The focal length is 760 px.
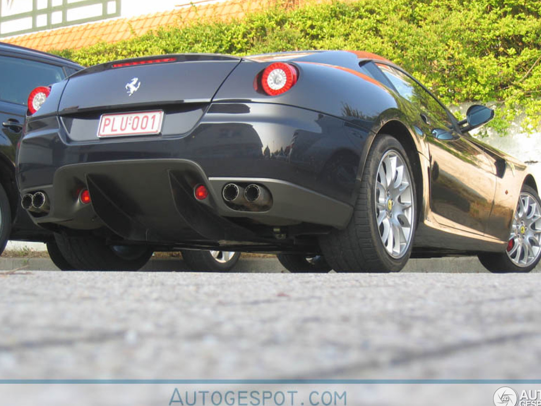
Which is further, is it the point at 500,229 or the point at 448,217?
the point at 500,229

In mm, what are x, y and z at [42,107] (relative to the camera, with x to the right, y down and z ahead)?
(-1247, -520, 4145)

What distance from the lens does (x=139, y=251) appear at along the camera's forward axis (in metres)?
5.13

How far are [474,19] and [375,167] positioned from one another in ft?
18.8

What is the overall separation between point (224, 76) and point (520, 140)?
232 inches

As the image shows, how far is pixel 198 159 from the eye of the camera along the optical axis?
355cm

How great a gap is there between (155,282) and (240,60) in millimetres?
1430

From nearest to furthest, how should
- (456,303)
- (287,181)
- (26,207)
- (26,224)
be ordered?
(456,303)
(287,181)
(26,207)
(26,224)

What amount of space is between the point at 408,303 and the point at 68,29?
15673mm

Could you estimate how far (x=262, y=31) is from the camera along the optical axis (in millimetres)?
10563

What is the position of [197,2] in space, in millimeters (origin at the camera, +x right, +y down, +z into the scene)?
(-1425, -3907, 14791)

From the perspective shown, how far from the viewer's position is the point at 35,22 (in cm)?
1763

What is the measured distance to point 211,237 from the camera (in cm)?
392

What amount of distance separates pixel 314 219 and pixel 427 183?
3.53ft

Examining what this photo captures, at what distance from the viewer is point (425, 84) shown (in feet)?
29.5

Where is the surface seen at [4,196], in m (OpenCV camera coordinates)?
(-1.85, -0.04, 5.27)

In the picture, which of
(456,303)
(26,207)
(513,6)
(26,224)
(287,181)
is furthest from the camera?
(513,6)

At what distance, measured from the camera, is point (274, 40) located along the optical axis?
1005cm

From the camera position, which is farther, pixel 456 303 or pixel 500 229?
pixel 500 229

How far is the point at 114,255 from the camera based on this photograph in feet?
16.1

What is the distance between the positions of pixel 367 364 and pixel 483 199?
4076mm

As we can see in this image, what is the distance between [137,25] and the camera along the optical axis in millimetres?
15127

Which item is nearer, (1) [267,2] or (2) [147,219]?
(2) [147,219]
